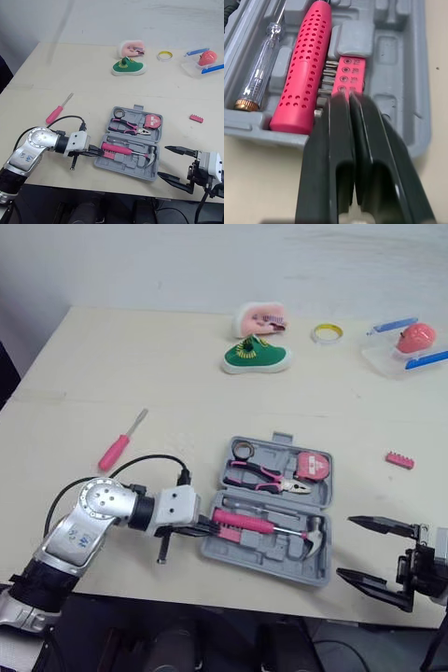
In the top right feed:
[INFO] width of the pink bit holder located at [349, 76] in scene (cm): 1.7
